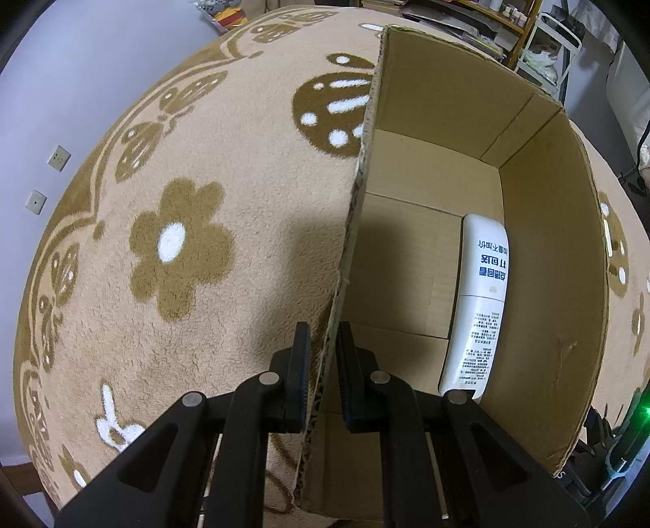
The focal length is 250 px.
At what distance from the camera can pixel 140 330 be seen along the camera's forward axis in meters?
0.169

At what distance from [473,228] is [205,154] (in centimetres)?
24.1

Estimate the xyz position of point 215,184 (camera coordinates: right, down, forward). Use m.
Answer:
(-0.092, -0.070, 0.195)

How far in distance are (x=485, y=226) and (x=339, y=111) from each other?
163 millimetres

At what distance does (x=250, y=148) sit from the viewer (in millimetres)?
200

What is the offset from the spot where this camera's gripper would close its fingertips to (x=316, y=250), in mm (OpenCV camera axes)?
(-3, -46, 48)

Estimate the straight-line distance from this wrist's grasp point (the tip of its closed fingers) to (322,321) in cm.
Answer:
3.7

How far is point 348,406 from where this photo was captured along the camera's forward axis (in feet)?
0.227

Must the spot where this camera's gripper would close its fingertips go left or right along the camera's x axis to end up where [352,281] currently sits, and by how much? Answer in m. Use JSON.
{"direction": "right", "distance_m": 0.021}

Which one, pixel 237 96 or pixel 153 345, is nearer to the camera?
pixel 153 345

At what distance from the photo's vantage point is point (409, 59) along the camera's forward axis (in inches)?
4.47

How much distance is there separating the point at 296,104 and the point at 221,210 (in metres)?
0.128

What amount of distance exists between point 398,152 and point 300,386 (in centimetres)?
19.3

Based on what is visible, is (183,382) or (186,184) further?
(186,184)

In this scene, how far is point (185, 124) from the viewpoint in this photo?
0.717 ft

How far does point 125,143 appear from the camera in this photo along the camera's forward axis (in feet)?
0.759

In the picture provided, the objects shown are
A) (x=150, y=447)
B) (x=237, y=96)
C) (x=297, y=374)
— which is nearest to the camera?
(x=150, y=447)

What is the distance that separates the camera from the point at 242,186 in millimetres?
192

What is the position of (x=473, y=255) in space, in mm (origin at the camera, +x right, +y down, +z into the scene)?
(110, -7, 159)

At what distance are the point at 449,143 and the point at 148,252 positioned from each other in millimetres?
285

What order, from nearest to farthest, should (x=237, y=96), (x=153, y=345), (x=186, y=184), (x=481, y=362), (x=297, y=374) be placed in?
(x=297, y=374)
(x=481, y=362)
(x=153, y=345)
(x=186, y=184)
(x=237, y=96)

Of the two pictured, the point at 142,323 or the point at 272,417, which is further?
the point at 142,323

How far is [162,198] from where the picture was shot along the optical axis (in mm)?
197

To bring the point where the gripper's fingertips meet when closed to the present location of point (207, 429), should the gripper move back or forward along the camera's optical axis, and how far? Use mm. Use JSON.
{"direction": "back", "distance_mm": 70}

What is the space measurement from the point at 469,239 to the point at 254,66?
1.028 ft

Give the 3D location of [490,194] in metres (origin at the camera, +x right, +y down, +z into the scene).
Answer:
(0.152, -0.064, 0.182)

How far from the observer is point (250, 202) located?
7.43 inches
